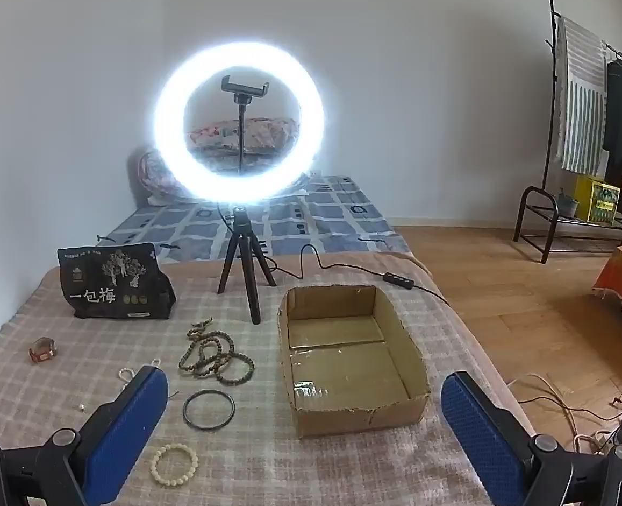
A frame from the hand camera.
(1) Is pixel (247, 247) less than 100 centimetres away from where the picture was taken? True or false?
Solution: True.
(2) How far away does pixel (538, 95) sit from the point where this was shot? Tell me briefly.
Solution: Approximately 164.9 centimetres.
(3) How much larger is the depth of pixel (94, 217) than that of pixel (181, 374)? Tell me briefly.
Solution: 51.5 centimetres, approximately.
